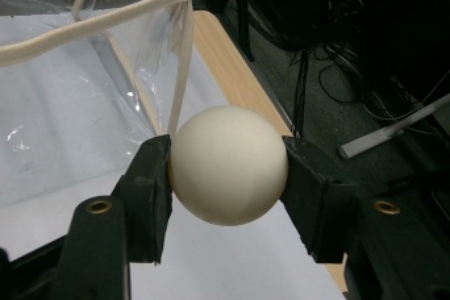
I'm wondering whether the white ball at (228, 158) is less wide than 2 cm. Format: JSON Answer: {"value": false}
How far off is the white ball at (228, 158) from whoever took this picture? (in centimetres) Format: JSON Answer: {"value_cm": 8.5}
